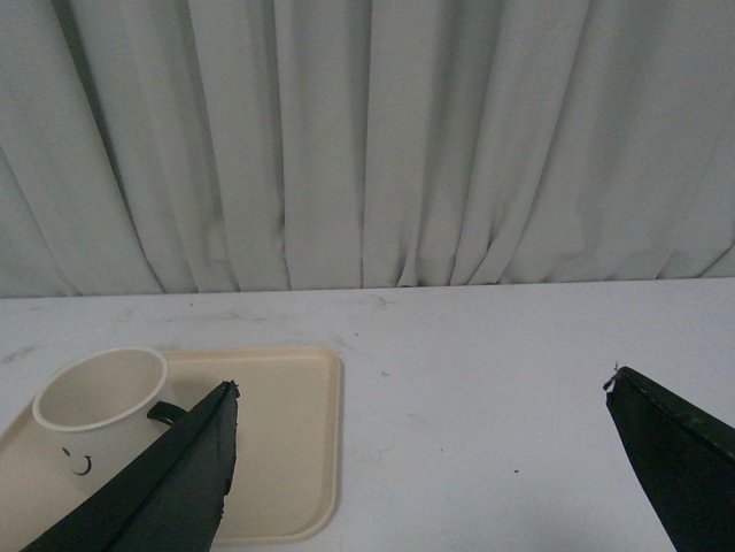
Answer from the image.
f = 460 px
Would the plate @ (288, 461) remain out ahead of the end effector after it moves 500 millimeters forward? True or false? false
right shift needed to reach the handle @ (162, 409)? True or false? false
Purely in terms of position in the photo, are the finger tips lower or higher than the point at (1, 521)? In the photo, the finger tips appear higher than the point at (1, 521).
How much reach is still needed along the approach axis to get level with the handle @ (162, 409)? 0.170 meters.
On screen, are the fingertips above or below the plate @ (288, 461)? The fingertips appear above the plate @ (288, 461) in the camera image.
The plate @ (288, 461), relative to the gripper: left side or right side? The answer is left.
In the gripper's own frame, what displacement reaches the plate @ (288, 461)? Go 0.077 meters to the left, 0.263 meters down and 0.188 meters forward.
